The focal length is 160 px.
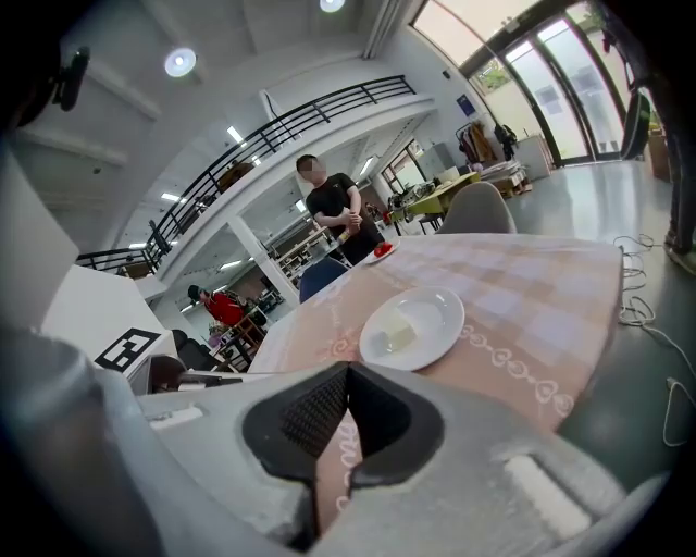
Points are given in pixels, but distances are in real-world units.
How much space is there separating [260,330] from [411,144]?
5.704 meters

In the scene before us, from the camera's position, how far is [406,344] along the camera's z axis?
193mm

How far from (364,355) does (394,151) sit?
5.699m

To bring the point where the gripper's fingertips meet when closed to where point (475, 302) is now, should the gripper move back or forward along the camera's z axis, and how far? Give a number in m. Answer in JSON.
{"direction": "forward", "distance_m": 0.067}

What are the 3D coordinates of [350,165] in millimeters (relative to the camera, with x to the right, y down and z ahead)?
(57, -3209, 4156)

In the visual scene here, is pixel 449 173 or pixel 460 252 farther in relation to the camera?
pixel 449 173

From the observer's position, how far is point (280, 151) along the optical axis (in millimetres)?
2404

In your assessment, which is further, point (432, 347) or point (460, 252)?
point (460, 252)

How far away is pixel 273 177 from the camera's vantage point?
2.533 metres

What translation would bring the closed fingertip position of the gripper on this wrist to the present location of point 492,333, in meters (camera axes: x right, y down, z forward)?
(0.151, 0.002, 0.023)

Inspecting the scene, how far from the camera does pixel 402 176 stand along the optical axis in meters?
4.357

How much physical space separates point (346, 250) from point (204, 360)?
1.526m

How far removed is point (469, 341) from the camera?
0.142 metres

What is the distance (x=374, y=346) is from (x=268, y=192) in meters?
3.350

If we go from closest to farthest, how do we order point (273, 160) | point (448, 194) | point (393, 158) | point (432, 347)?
1. point (432, 347)
2. point (448, 194)
3. point (273, 160)
4. point (393, 158)

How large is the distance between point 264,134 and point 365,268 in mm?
3882

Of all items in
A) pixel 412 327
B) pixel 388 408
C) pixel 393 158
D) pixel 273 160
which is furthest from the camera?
pixel 393 158

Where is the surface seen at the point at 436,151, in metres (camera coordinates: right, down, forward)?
(2.243, -3.240, 3.296)

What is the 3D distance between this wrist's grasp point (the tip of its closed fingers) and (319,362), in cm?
19.0

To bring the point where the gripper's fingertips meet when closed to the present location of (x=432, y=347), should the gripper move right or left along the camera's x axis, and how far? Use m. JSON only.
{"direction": "right", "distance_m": 0.101}

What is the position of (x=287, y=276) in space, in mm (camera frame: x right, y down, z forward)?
(-1220, -34, 3176)

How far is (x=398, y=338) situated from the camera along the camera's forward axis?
0.673 feet

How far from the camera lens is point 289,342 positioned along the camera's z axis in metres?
0.415

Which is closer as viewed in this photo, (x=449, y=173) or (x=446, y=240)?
(x=446, y=240)

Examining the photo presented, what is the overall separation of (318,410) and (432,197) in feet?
5.136

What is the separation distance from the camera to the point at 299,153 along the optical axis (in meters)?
2.506

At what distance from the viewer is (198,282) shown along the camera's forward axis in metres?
3.714
